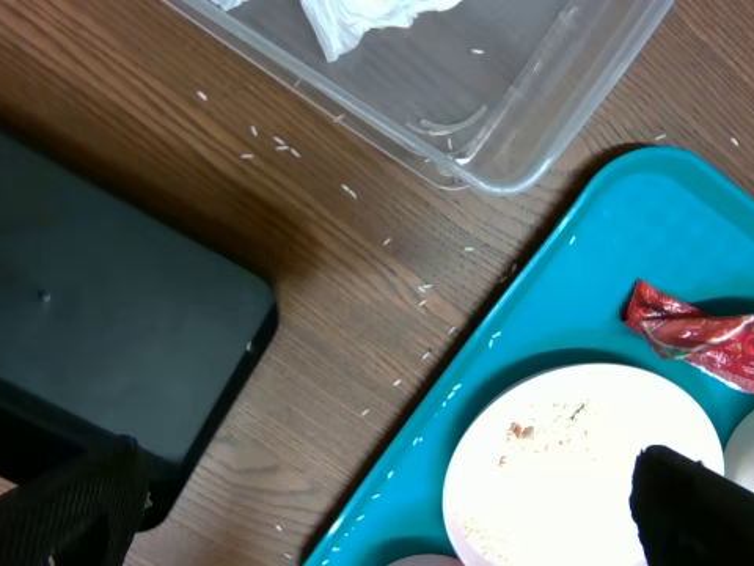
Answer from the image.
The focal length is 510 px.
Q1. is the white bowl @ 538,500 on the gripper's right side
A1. Yep

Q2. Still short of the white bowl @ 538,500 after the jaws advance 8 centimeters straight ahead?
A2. Yep

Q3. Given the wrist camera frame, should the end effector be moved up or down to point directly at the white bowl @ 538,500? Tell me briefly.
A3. Needs to go down.

